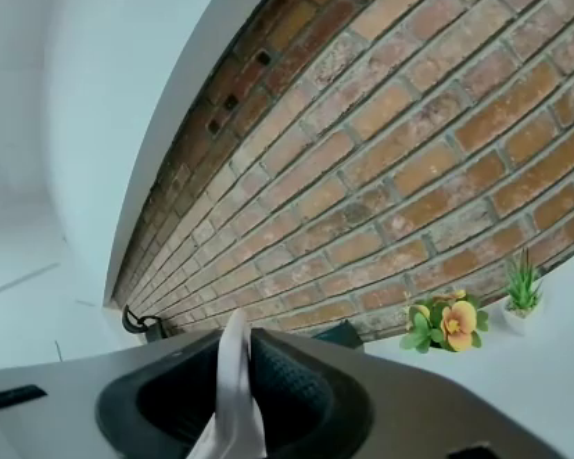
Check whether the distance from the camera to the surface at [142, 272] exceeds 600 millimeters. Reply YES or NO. YES
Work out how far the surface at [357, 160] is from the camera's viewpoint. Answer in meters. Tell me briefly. The surface at [357, 160] is at a depth of 0.365 meters.
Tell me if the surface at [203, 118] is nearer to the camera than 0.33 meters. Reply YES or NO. NO
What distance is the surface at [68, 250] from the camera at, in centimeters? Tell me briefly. The surface at [68, 250] lies at roughly 166.0 centimeters from the camera.
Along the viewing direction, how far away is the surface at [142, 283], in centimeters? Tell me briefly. From the viewpoint of this photo, the surface at [142, 283] is 106.7 centimeters away.
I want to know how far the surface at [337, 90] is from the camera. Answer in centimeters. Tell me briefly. Relative to the camera, the surface at [337, 90] sits at a depth of 33.4 centimeters.
